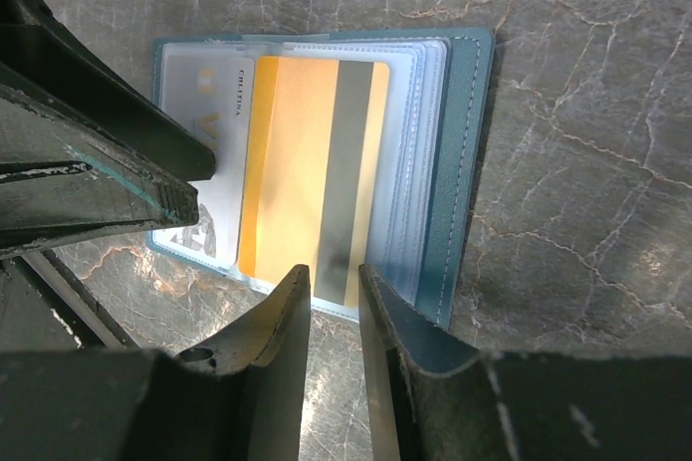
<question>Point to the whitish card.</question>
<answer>[212, 132]</answer>
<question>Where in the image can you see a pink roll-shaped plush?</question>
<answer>Not found</answer>
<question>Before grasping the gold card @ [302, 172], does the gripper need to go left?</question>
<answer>Yes</answer>
